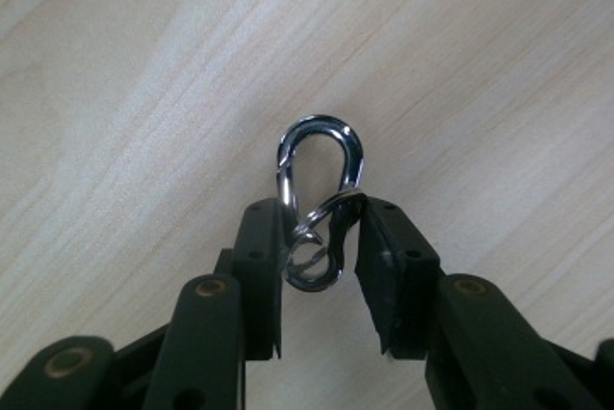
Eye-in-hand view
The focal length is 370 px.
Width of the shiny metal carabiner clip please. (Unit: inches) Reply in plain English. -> A grasp on the shiny metal carabiner clip requires a jaw opening of about 0.9 inches.
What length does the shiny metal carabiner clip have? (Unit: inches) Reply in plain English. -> Taking its longest dimension, the shiny metal carabiner clip measures about 2.0 inches.
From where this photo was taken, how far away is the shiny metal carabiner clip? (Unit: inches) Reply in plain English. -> The shiny metal carabiner clip is at a depth of 3.9 inches.
